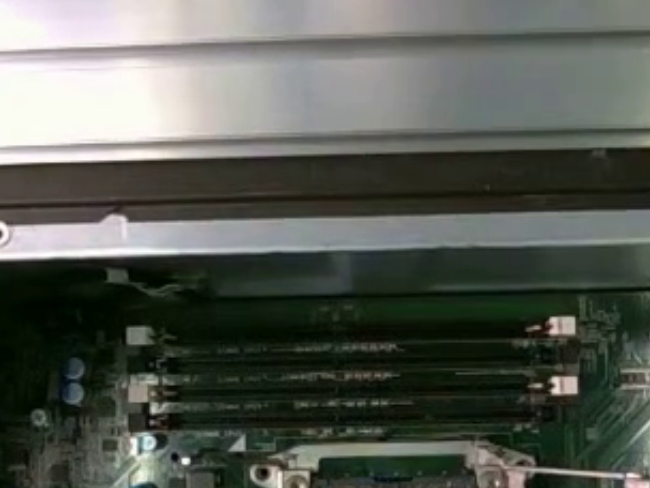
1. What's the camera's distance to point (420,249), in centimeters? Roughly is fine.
The camera is 16 cm from point (420,249).
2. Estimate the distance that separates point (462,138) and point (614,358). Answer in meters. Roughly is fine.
Somewhere around 0.10 m.
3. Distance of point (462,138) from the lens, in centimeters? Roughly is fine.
I'd estimate 34 cm.
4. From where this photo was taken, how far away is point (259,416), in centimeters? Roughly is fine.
About 30 cm from the camera.
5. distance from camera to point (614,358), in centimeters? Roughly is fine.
Point (614,358) sits about 30 cm away.
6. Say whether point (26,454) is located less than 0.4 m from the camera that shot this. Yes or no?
yes
